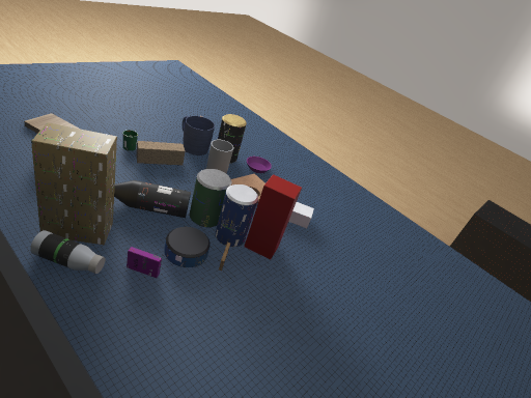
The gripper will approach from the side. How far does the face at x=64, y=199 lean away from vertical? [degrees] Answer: 0 deg
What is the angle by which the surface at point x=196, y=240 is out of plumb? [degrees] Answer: 90 deg
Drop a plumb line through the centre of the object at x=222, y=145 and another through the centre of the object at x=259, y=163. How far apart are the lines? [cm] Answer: 13.9 cm
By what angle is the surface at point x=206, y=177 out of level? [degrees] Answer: 1 deg
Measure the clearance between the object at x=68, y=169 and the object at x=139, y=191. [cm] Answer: 4.4 cm
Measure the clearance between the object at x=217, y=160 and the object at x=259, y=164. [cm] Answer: 7.5 cm
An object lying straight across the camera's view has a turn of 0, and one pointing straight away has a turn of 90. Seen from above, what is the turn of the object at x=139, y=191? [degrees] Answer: 1 deg
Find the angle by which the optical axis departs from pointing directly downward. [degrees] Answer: 55 deg
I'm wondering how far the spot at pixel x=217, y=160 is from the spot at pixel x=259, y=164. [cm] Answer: 18.8 cm
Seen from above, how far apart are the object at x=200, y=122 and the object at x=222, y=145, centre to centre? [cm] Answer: 12.8 cm
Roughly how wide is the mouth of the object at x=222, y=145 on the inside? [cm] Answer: 5.3 cm
